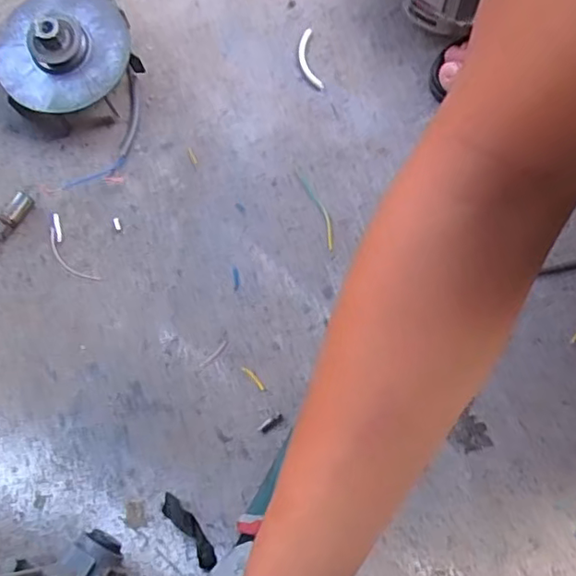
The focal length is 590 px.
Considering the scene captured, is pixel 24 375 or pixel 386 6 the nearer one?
pixel 24 375

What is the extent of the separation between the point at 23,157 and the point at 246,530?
1.448ft

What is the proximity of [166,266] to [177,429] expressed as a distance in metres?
0.161

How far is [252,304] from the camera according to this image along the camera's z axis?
0.577 metres

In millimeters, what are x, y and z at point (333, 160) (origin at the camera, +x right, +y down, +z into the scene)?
(48, -134, 620)

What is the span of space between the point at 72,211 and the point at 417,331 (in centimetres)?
44.7

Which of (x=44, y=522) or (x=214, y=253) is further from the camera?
(x=214, y=253)

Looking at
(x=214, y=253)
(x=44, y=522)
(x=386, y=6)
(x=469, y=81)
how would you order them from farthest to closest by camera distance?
1. (x=386, y=6)
2. (x=214, y=253)
3. (x=44, y=522)
4. (x=469, y=81)

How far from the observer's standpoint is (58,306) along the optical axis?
578 mm

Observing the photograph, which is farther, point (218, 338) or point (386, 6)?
point (386, 6)

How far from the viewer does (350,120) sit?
0.638m

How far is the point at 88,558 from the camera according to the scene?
1.438ft

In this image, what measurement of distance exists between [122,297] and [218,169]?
0.168 metres

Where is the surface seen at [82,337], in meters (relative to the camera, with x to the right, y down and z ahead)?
(-0.197, 0.048, 0.566)

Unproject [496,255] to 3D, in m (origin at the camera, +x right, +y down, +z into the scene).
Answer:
(0.094, -0.015, 0.266)

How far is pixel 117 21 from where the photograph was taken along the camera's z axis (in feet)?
2.062

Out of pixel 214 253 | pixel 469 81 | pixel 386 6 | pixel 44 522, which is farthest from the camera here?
pixel 386 6

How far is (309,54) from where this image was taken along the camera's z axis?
66.5 cm

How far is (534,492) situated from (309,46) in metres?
0.513

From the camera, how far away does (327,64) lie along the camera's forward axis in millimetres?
666

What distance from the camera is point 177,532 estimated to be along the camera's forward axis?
0.513 meters

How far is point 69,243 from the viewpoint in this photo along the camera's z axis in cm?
59.8

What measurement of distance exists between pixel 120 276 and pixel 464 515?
391mm
